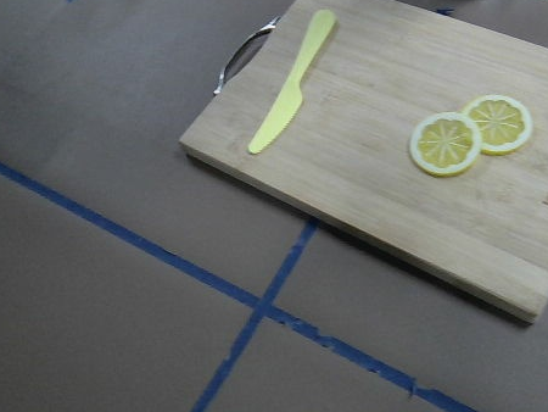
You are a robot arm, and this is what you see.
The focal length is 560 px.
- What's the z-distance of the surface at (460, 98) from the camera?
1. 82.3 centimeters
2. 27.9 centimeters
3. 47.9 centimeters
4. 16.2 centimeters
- 3
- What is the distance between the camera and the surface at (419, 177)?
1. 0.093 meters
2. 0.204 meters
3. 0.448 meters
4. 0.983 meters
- 3
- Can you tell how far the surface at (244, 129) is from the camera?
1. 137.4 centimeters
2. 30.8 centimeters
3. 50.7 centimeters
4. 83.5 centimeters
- 3
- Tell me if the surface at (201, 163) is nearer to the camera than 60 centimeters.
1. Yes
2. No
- 1
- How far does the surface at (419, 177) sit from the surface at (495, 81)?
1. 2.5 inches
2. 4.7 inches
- 2
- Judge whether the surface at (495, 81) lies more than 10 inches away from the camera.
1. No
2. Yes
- 2
